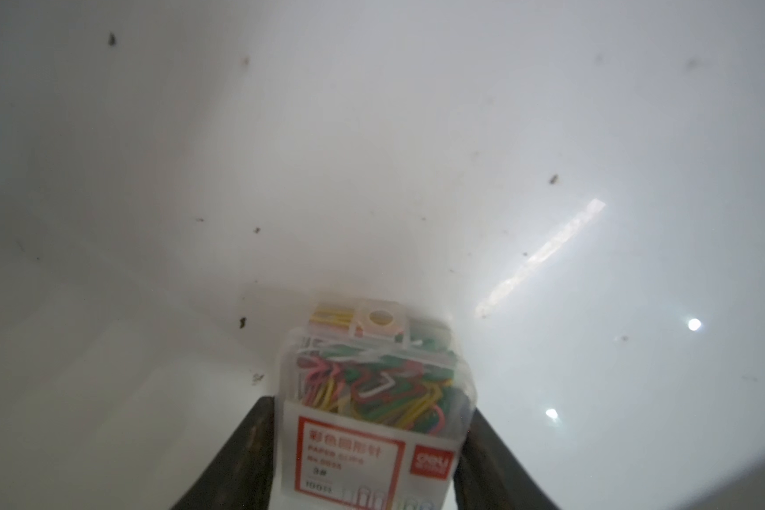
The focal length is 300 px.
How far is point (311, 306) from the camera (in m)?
0.10
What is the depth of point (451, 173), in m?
0.08
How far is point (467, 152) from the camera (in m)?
0.08
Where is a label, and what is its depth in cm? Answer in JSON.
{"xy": [348, 462], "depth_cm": 8.3}
